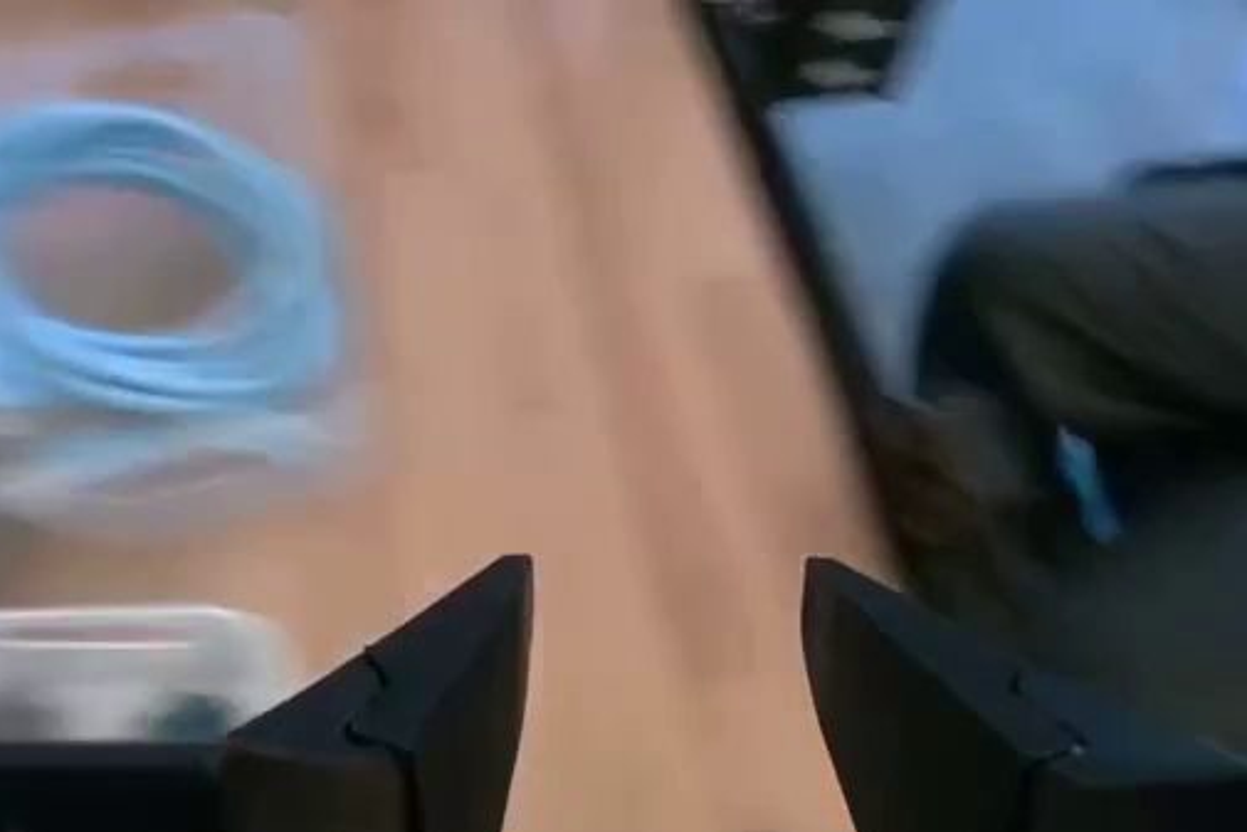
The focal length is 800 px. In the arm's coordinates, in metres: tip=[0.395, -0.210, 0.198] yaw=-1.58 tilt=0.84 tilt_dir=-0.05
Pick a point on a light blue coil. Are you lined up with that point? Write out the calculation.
Light blue coil: at (233, 366)
Where the gripper would land if it went straight down: (595, 767)
Error right in the image ≈ -0.133 m
Error up in the image ≈ 0.129 m
Image right, in the arm's axes = (cos(yaw), sin(yaw)) = (cos(-1.58), sin(-1.58)) = (-0.009, -1.000)
Image up, in the arm's axes = (-sin(yaw), cos(yaw)) = (1.000, -0.009)
Move = error right × image right + error up × image up = -0.133 × (-0.009, -1.000) + 0.129 × (1.000, -0.009) = (0.130, 0.132) m
Goal = tip + move = (0.395, -0.210) + (0.130, 0.132) = (0.525, -0.078) m
Distance to move = √(0.130² + 0.132²) = 0.185 m
Lined up (within 0.02 m)? 0.185 ≥ 0.02, so no
